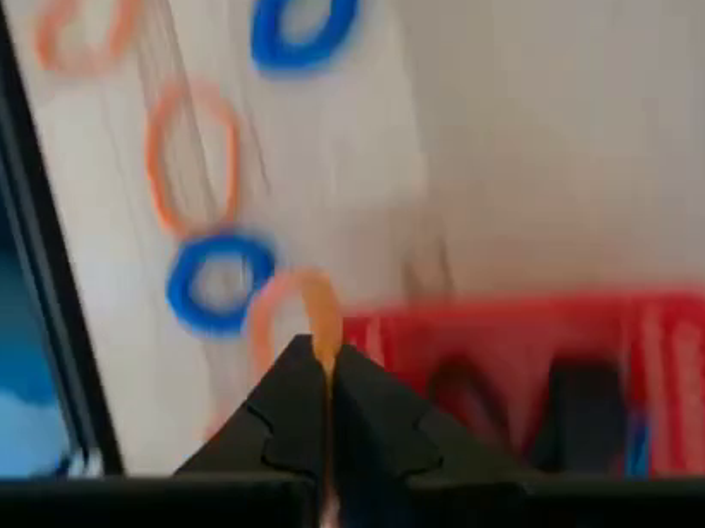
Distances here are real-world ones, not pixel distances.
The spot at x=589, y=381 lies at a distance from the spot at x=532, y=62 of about 4.5 inches.
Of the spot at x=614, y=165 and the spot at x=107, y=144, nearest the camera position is the spot at x=614, y=165.
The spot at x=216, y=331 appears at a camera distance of 9.8 inches.
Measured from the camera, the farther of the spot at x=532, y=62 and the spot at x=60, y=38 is the spot at x=60, y=38.
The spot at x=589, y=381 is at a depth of 8.3 inches.
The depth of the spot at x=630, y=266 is 8.3 inches.
